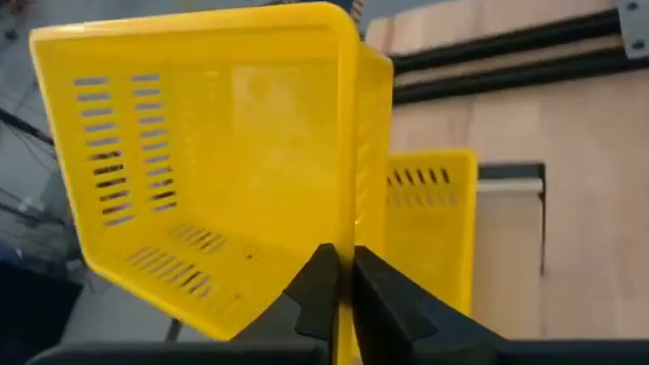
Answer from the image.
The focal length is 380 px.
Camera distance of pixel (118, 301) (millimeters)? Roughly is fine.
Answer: 1833 millimeters
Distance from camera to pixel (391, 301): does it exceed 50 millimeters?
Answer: yes
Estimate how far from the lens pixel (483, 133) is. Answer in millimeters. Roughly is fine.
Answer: 430 millimeters
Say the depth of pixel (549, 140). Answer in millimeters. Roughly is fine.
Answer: 392 millimeters
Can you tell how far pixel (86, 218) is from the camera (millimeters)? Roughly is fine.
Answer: 189 millimeters
